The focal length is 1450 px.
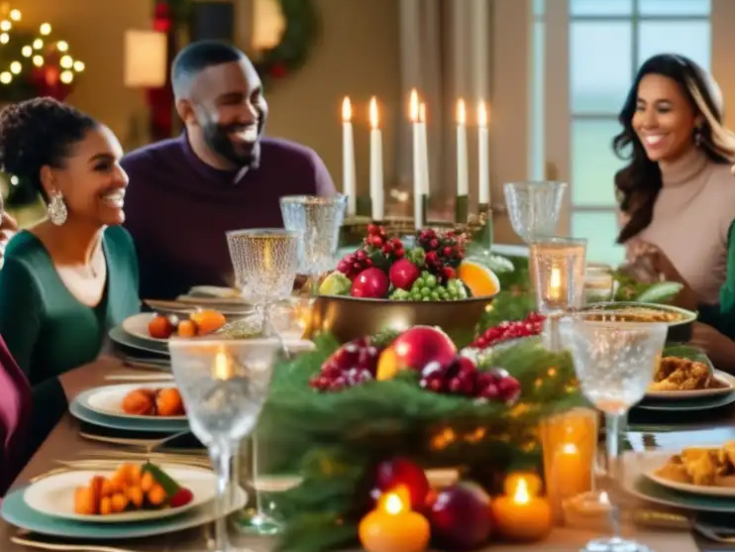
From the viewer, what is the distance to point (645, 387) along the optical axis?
1.39 meters

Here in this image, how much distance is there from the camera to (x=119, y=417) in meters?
1.91

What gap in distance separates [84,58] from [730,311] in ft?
11.2

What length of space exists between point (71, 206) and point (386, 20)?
10.2 ft

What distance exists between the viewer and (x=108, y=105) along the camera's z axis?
225 inches

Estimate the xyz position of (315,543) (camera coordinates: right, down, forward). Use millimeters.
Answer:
(-49, 250, 1363)

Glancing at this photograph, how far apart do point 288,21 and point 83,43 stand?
2.69 feet

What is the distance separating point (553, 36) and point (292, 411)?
3549 millimetres

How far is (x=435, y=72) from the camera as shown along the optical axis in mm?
4973

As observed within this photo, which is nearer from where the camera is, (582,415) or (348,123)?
(582,415)

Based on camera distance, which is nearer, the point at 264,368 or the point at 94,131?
the point at 264,368

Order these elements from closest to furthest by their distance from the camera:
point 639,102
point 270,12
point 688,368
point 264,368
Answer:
point 264,368, point 688,368, point 639,102, point 270,12

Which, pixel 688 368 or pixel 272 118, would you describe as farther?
pixel 272 118

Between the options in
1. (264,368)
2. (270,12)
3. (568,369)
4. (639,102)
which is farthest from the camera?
(270,12)

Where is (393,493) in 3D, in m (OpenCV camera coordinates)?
(0.02, 0.20, 1.37)

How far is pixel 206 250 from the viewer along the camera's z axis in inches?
138

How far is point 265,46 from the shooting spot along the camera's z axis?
18.4ft

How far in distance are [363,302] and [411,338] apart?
0.51 meters

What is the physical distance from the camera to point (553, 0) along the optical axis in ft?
15.5

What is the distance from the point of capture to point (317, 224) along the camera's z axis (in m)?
2.30

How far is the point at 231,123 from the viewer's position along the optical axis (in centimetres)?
355

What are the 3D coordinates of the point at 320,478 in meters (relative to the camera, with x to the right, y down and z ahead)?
(-0.04, 0.19, 1.38)

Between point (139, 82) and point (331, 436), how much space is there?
4199 millimetres
